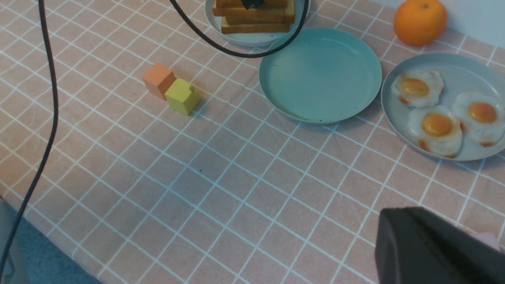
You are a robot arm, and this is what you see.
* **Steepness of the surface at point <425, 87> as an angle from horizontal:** 15 degrees
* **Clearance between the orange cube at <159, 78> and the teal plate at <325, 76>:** 12.8 centimeters
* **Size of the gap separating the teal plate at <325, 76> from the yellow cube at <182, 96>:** 9.7 centimeters
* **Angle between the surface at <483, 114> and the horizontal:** 4 degrees
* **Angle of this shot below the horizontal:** 59 degrees
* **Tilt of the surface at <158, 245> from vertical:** 90 degrees
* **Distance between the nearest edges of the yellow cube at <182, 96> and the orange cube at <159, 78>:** 1.0 centimeters
